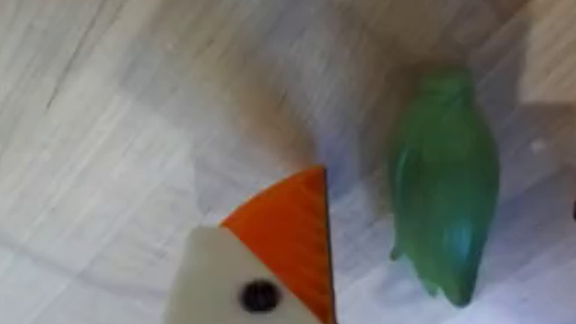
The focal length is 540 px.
Before I go further, how long is the vegetable at (444, 186)?
About 3.4 in
Looking at the picture, what's the actual width of the vegetable at (444, 186)?
About 1.5 in
What's the depth of the vegetable at (444, 186) in this frame?
About 7.1 in
